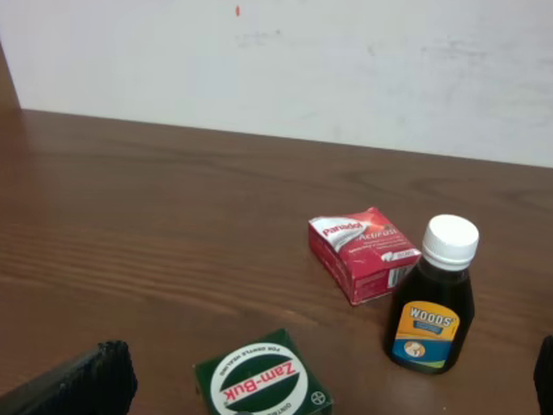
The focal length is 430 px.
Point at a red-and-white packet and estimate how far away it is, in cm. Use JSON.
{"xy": [366, 253], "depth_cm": 34.3}
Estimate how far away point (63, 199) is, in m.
0.45
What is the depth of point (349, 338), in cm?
31.2
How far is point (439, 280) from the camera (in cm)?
24.9
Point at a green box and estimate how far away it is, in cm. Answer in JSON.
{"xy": [256, 382], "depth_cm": 24.6}
